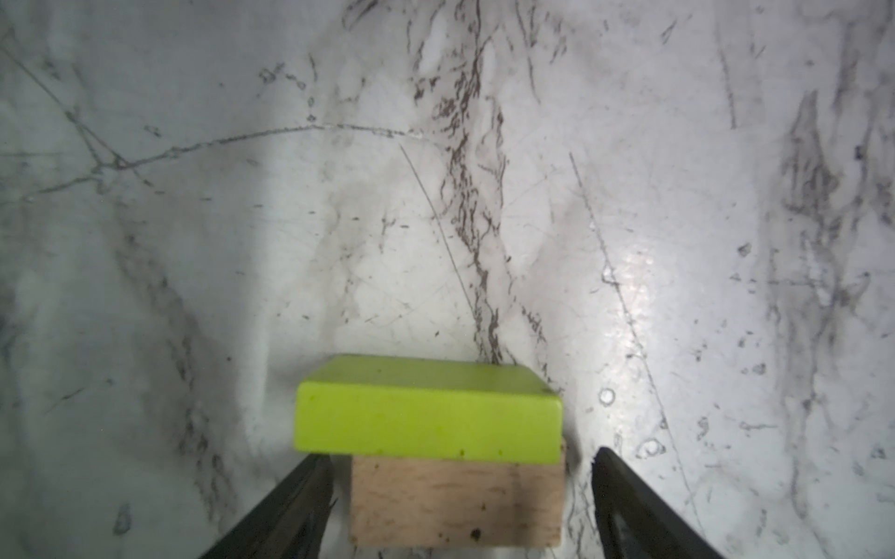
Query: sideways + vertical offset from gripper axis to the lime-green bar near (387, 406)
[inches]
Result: Left 0.6 in, up 1.3 in
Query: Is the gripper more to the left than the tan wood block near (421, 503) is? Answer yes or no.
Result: No
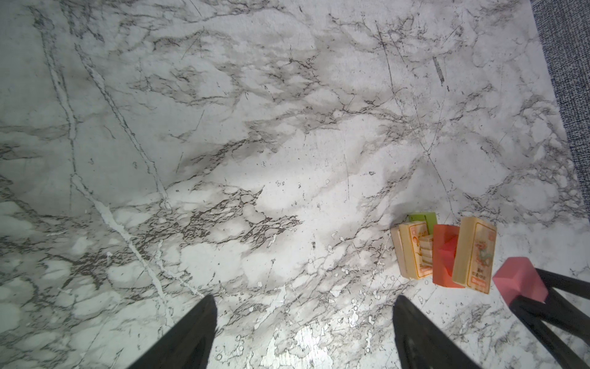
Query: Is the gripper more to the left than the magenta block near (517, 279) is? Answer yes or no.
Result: Yes
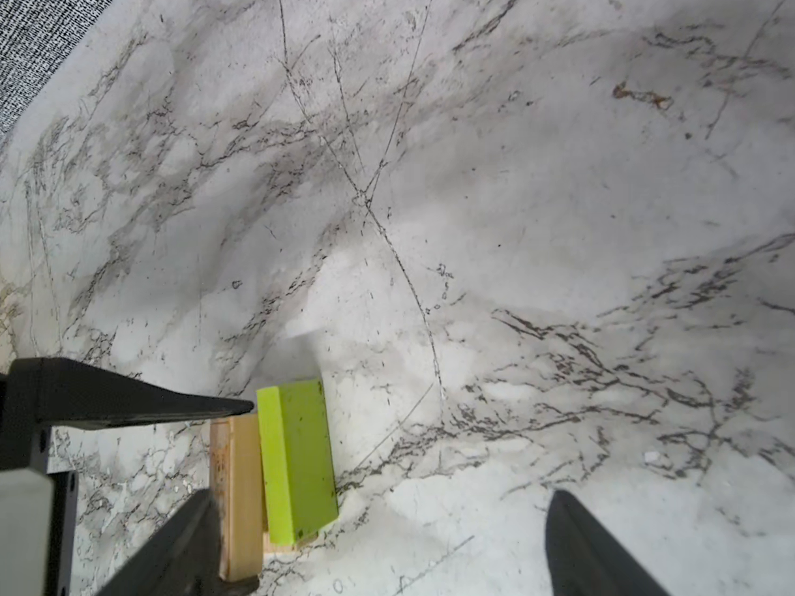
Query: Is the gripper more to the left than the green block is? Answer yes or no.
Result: No
